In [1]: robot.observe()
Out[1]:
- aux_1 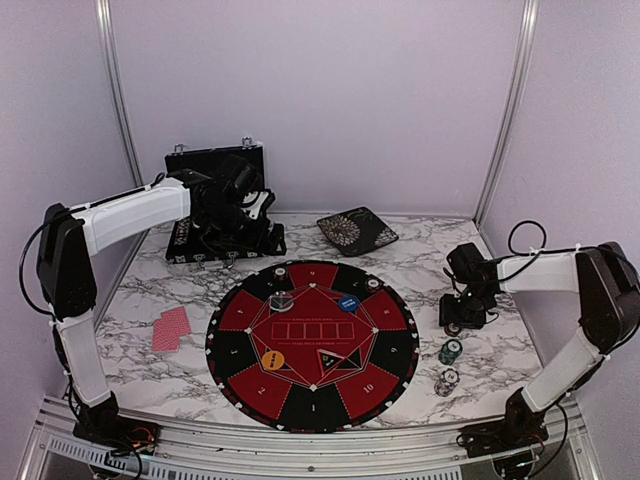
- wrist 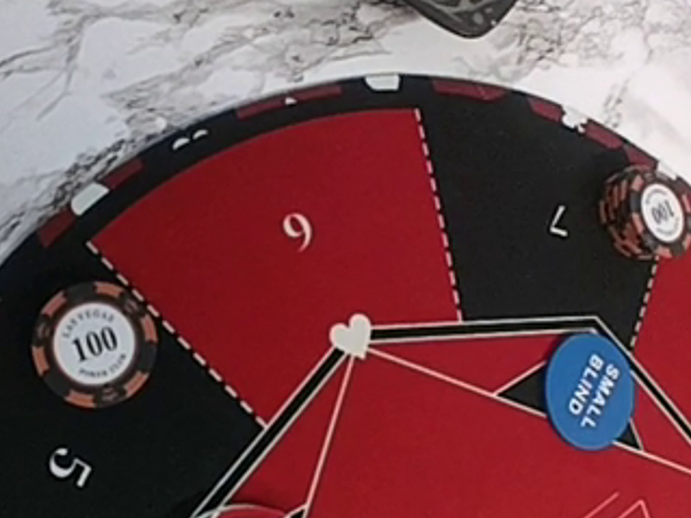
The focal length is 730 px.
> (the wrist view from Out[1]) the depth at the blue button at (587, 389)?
292 mm.
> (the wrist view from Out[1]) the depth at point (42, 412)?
220 mm.
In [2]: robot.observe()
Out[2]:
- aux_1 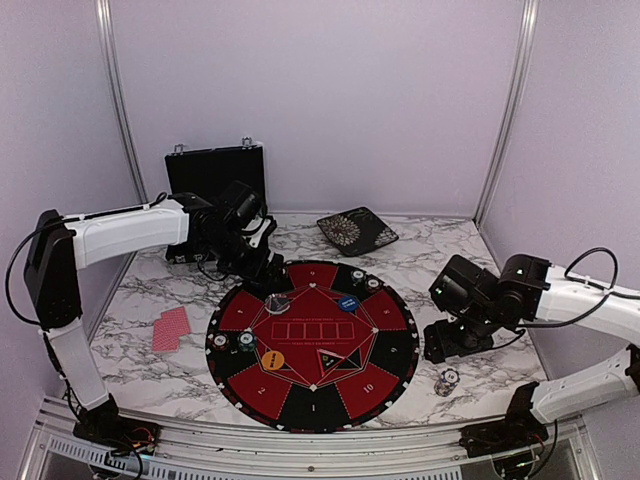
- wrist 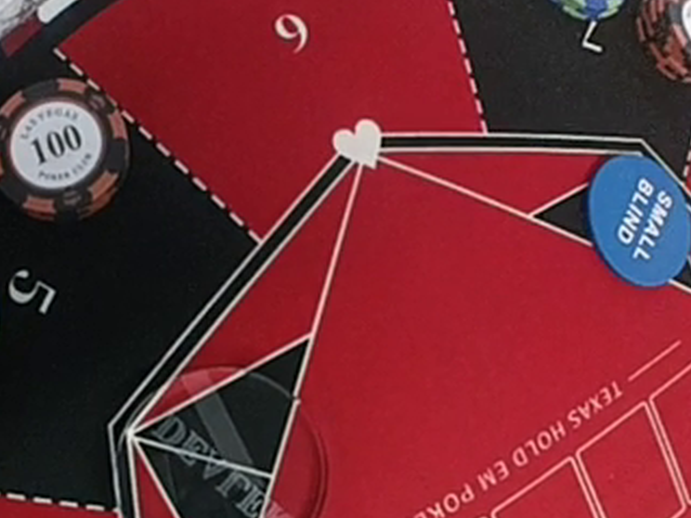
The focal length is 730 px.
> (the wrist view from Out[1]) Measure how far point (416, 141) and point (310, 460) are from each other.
133 mm.
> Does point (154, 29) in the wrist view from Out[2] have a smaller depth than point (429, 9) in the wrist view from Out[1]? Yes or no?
Yes.
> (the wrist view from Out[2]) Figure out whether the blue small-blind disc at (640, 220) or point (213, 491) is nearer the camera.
Point (213, 491).
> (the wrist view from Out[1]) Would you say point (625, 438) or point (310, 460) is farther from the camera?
Point (625, 438).
